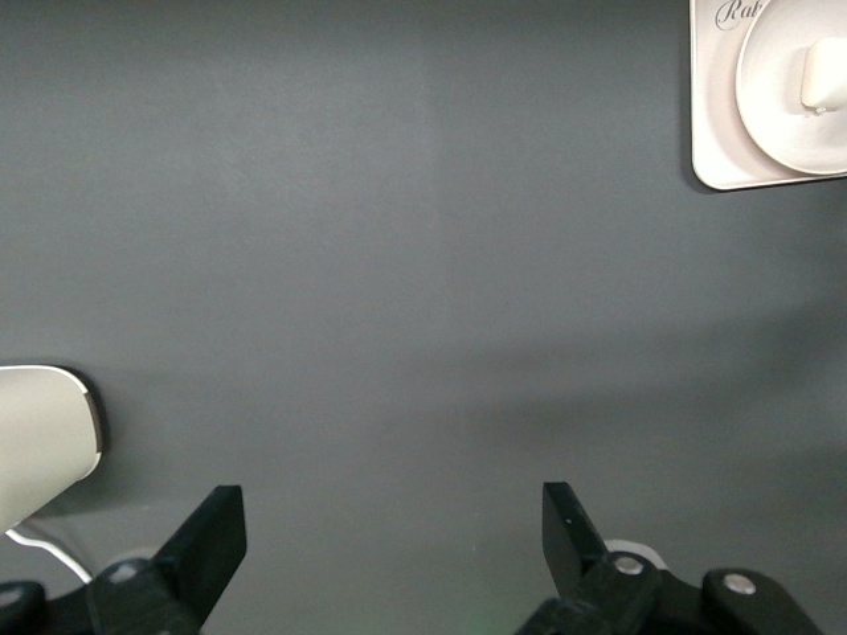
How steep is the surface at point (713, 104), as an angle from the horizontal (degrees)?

1

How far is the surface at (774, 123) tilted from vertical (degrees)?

90

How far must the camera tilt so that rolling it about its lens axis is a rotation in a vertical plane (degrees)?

80

